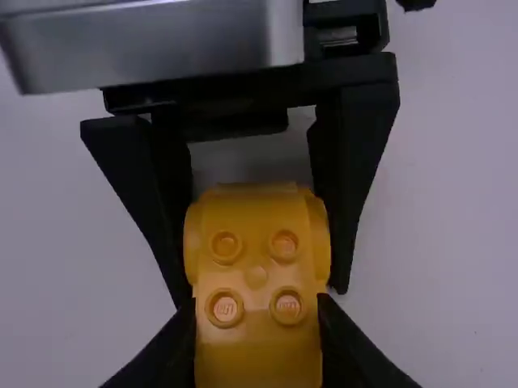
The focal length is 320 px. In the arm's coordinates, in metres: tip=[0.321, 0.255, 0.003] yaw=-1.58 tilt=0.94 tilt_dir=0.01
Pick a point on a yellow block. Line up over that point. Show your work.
Yellow block: pixel (256, 356)
Where the gripper would land: (262, 313)
Gap right in the image ≈ -0.001 m
Gap up in the image ≈ -0.012 m
Image right, in the arm's axes = (cos(yaw), sin(yaw)) = (cos(-1.58), sin(-1.58)) = (-0.009, -1.000)
Image up, in the arm's axes = (-sin(yaw), cos(yaw)) = (1.000, -0.009)
Move = gap right × image right + gap up × image up = -0.001 × (-0.009, -1.000) + (-0.012) × (1.000, -0.009) = (-0.012, 0.001) m
Goal = tip + move = (0.321, 0.255) + (-0.012, 0.001) = (0.309, 0.256) m
Length of the move = √((-0.012)² + 0.001²) = 0.012 m
Lined up to begin with (within 0.02 m)? 0.012 < 0.02, so yes
